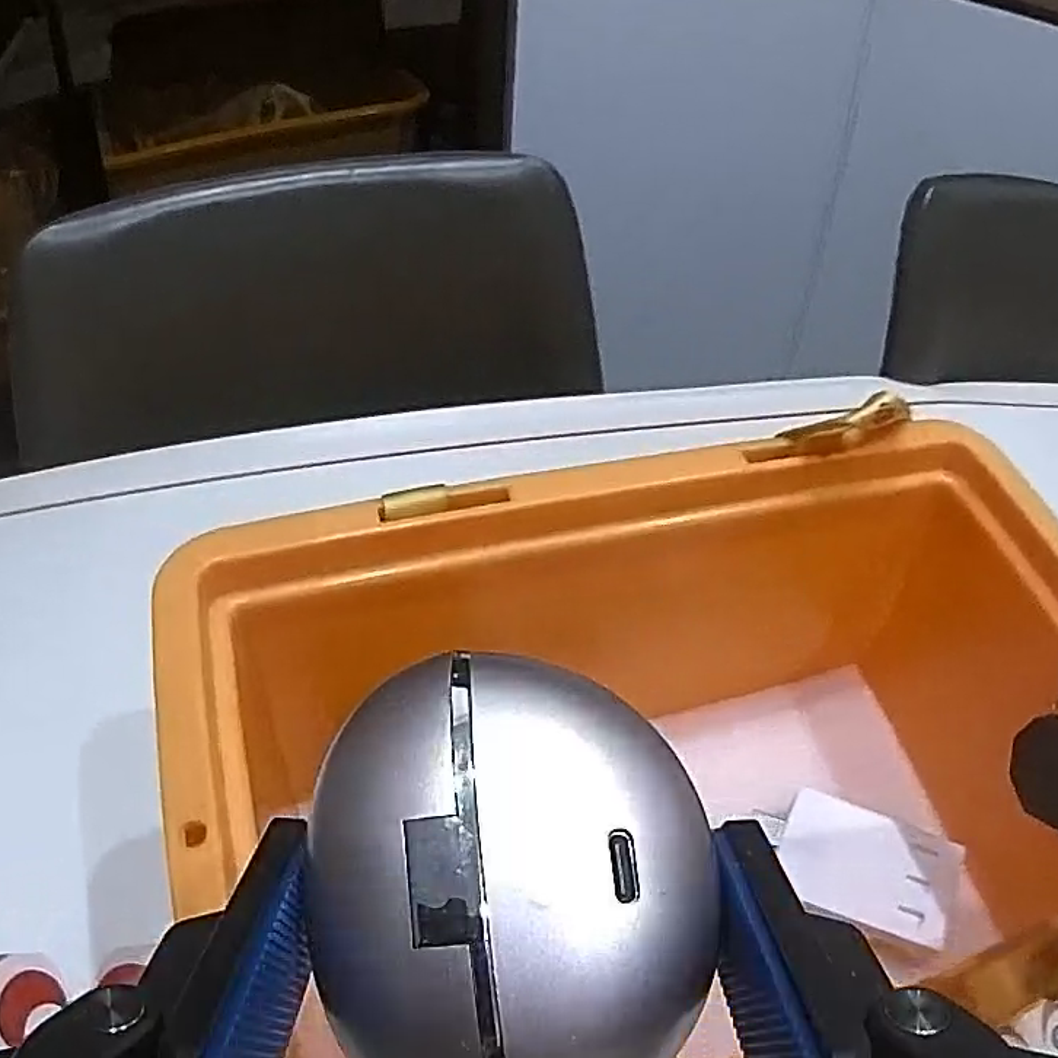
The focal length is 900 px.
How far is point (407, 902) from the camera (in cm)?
9.6
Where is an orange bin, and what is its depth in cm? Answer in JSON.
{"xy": [843, 620], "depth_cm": 35.7}
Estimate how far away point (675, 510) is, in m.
0.284
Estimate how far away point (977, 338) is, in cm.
57.1
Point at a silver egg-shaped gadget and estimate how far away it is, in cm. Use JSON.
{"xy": [510, 883], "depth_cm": 9.5}
